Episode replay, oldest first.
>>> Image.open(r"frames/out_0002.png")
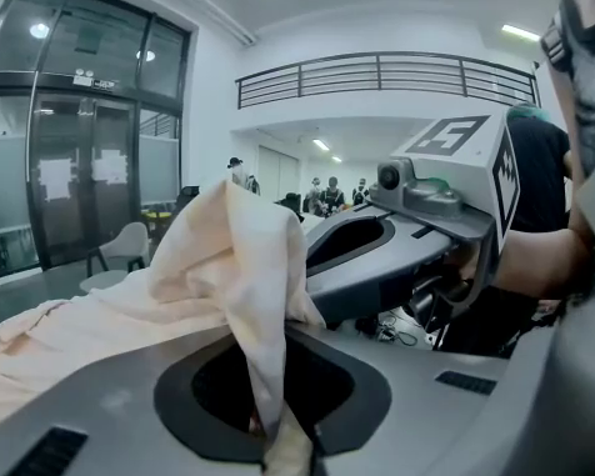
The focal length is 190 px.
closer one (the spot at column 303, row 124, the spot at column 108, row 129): The spot at column 108, row 129.
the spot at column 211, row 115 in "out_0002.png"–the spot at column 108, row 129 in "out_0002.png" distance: 2.1 meters.
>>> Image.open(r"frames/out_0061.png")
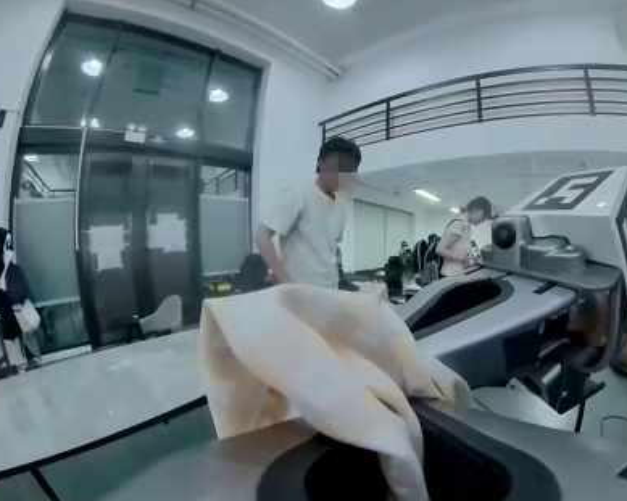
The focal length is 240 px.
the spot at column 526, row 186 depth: 3.5 meters.
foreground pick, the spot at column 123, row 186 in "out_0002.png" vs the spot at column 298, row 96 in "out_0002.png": The spot at column 123, row 186 in "out_0002.png".
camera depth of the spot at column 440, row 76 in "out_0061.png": 3.1 meters.
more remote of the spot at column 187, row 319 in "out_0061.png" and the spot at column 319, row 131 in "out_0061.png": The spot at column 319, row 131 in "out_0061.png".
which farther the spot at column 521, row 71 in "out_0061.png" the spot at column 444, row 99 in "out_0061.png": The spot at column 444, row 99 in "out_0061.png".
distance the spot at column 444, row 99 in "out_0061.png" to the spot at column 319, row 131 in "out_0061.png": 2.6 meters.
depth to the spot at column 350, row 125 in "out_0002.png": 3.5 meters.
